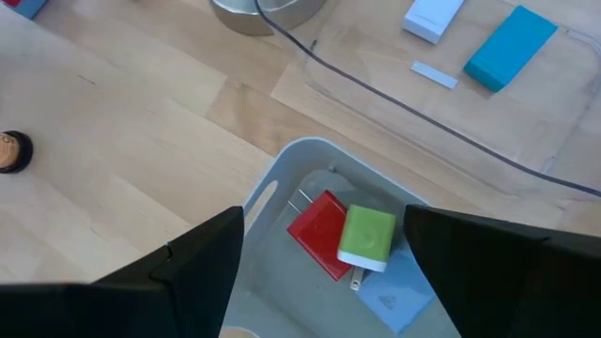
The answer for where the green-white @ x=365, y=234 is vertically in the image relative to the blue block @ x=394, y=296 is up.
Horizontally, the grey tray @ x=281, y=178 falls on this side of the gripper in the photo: left
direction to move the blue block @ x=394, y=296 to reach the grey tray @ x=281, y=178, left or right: left
